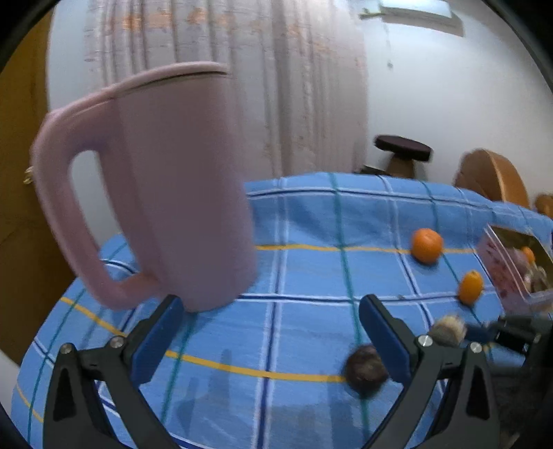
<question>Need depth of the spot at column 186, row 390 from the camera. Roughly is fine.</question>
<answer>Looks like 13 centimeters.</answer>
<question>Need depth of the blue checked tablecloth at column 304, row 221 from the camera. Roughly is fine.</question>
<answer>About 27 centimeters.</answer>
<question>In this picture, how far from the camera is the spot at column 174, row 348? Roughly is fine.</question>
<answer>The depth is 16 centimeters.</answer>
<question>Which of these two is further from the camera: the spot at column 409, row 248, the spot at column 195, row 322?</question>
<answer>The spot at column 409, row 248 is the farther one.</answer>
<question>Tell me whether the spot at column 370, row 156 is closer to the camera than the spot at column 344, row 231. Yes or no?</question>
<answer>no</answer>
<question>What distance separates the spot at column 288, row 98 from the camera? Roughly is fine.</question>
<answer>Somewhere near 102 centimeters.</answer>
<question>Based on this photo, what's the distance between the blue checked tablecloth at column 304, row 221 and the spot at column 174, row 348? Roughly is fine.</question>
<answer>Close to 21 centimeters.</answer>
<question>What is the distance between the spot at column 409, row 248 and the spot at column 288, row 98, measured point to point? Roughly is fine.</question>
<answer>Looks like 112 centimeters.</answer>
